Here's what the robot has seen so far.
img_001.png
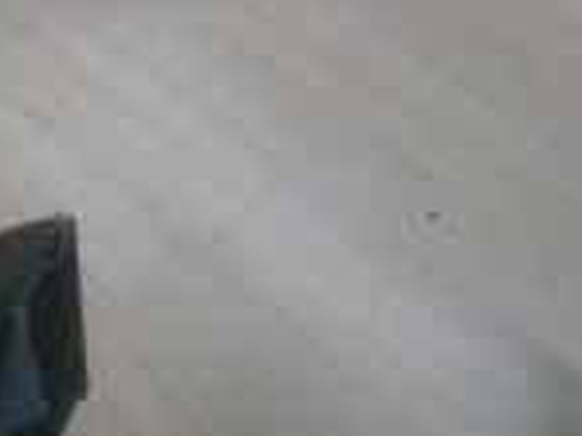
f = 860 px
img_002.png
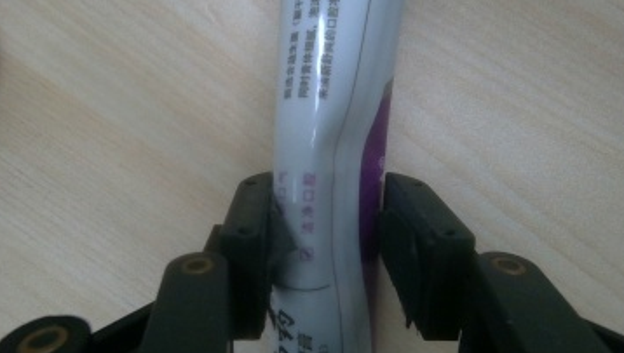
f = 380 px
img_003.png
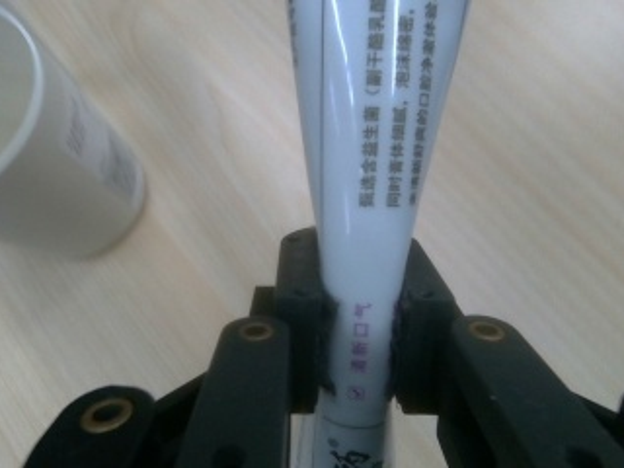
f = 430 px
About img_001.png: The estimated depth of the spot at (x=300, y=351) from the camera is 12.6 cm.
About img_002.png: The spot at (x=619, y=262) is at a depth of 11.8 cm.
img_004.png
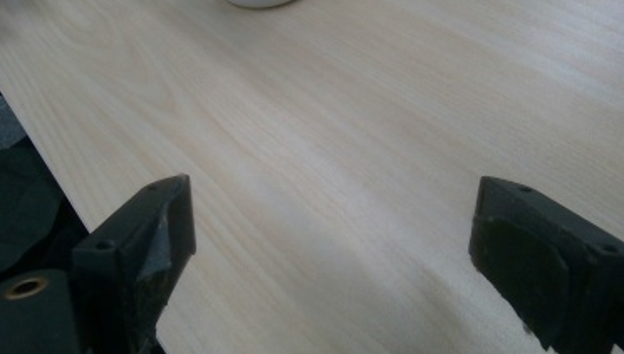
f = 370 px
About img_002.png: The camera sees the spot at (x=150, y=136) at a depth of 12.1 cm.
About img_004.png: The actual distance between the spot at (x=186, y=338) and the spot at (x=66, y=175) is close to 10.3 cm.
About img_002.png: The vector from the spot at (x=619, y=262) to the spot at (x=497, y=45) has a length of 7.5 cm.
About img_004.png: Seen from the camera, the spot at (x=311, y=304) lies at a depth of 12.9 cm.
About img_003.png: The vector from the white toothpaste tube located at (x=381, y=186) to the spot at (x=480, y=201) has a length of 16.9 cm.
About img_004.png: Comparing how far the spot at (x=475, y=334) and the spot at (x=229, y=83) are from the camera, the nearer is the spot at (x=475, y=334).
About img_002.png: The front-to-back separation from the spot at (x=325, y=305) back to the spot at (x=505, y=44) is 3.2 cm.
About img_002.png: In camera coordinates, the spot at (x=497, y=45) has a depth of 11.4 cm.
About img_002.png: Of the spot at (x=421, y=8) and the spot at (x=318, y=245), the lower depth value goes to the spot at (x=318, y=245).
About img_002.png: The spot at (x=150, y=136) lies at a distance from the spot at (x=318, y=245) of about 7.3 cm.
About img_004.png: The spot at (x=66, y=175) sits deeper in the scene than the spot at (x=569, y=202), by 3.3 cm.
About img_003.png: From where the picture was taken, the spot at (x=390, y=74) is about 6.1 cm away.
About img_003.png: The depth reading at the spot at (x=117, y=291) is 21.2 cm.
